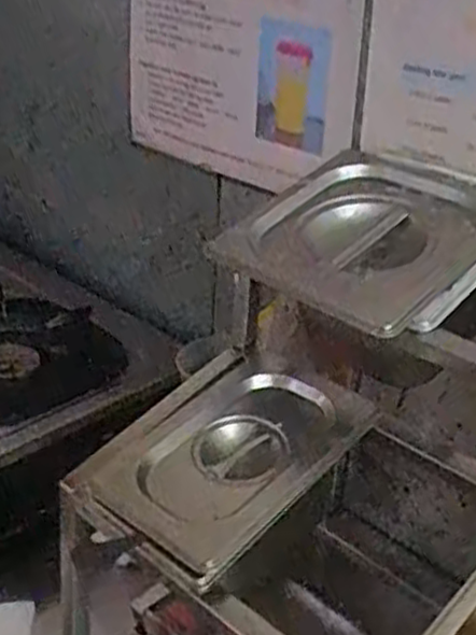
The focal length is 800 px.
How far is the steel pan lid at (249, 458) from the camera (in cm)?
52.8
